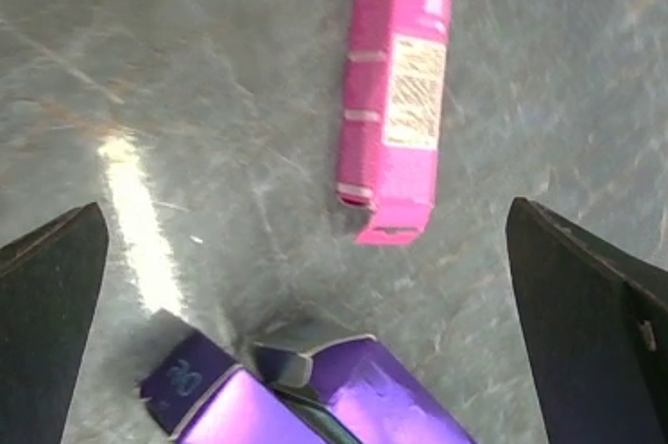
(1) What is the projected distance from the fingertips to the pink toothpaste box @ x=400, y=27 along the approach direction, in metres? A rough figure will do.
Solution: Approximately 0.18 metres
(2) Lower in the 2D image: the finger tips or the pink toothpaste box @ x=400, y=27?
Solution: The finger tips
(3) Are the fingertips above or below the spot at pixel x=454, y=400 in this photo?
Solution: Above
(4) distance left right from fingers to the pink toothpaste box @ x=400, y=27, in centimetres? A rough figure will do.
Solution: 4 centimetres to the right
